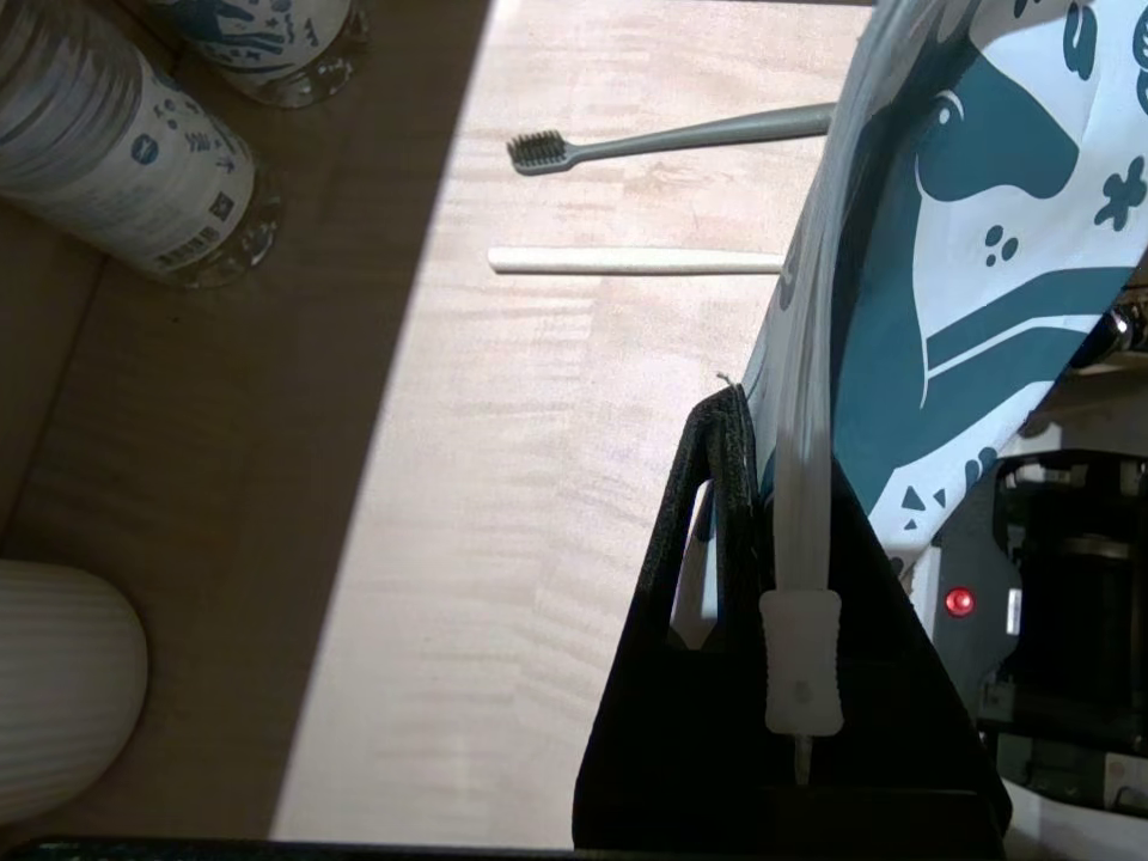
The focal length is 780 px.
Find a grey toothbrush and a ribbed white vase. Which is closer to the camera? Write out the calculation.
Grey toothbrush: at (544, 153), depth ~ 31.5 cm
Ribbed white vase: at (29, 635), depth ~ 25.1 cm
Comparison: 25.1 < 31.5
Closer to the camera: ribbed white vase
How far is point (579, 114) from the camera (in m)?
0.33
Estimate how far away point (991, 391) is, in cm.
13.9
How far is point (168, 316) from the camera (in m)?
0.33
